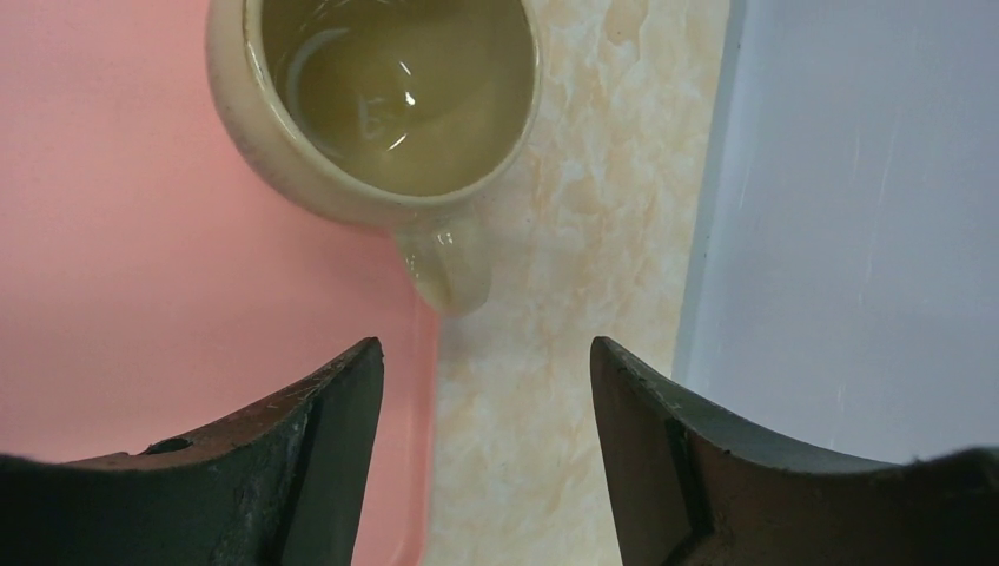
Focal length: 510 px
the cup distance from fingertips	10.0 cm
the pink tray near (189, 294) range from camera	20.0 cm
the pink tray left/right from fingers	11.9 cm left
